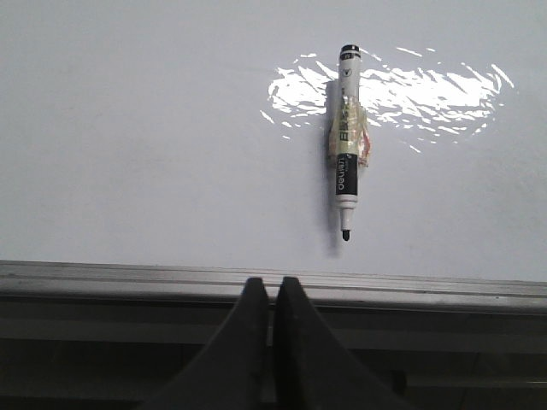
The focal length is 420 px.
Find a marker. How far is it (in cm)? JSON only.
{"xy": [350, 124], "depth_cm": 29.1}
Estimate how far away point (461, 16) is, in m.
0.359
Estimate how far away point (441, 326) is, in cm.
30.7
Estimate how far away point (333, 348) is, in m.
0.080
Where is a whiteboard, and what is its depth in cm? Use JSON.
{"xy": [164, 124], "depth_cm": 30.8}
